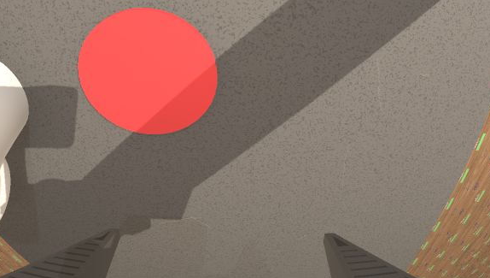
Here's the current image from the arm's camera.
What's the as-the-crow-flies distance from the coaster at (147, 71) to pixel (88, 146) (inches)?
about 3.6 in
What's the as-the-crow-flies distance from pixel (482, 181) to pixel (85, 144) (inches)?
about 67.4 in
What's the as-the-crow-flies distance from pixel (63, 46) to pixel (452, 28) (inches)?
about 10.1 in
What's the as-the-crow-flies distance from pixel (240, 15) to pixel (21, 260) (inches)?
about 89.3 in
Pixel (482, 181) — depth (inches)?
about 51.6 in
Find the depth of the coaster at (147, 71). Give it in inches.
about 7.6 in
